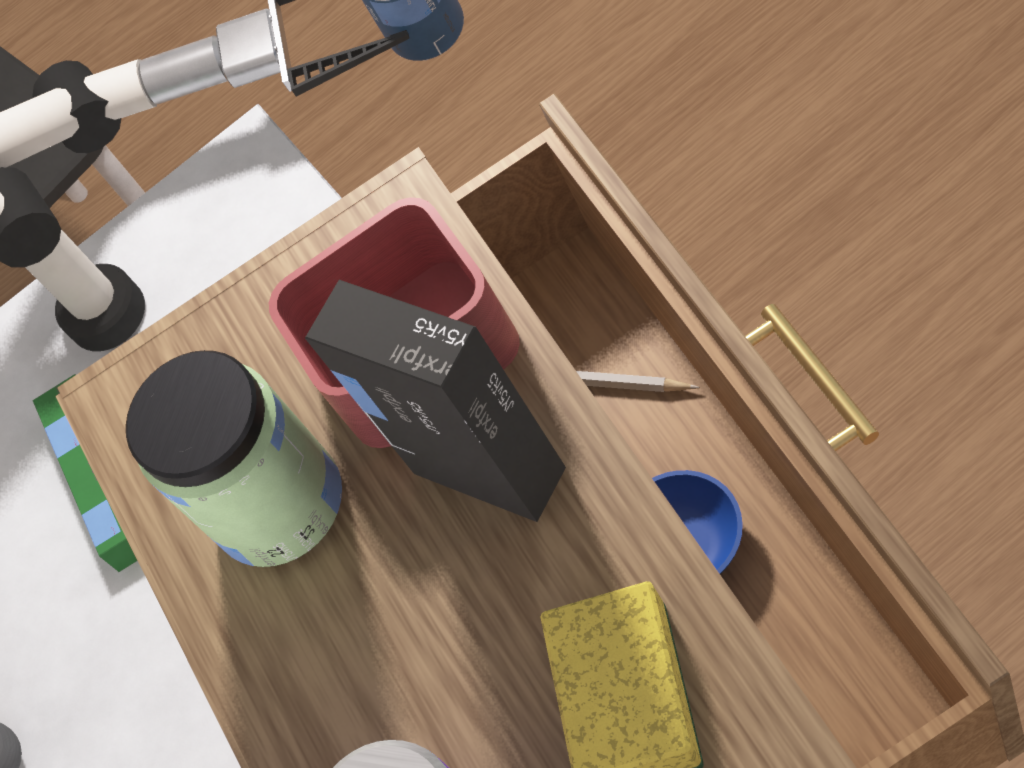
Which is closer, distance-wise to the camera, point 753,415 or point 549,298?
point 753,415

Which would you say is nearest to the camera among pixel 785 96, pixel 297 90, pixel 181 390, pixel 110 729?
pixel 181 390

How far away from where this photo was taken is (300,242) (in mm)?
1220

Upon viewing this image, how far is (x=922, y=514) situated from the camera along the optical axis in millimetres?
2343

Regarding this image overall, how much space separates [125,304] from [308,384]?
64.5 cm

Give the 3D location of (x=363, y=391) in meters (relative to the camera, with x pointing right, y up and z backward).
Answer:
(-0.077, -0.004, -1.016)

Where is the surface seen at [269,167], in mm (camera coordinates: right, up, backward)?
(-227, 202, -1837)

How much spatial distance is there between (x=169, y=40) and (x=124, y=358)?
6.350ft

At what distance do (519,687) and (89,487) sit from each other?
742 millimetres

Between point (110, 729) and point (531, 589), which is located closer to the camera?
point (531, 589)

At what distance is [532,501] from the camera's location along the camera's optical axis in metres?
1.069

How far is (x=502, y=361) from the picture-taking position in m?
1.129

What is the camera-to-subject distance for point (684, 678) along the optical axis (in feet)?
3.336

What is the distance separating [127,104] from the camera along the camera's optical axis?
177.1cm

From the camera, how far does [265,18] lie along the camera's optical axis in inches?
69.13

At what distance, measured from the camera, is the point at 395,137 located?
284.1cm

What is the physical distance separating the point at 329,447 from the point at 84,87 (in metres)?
0.748
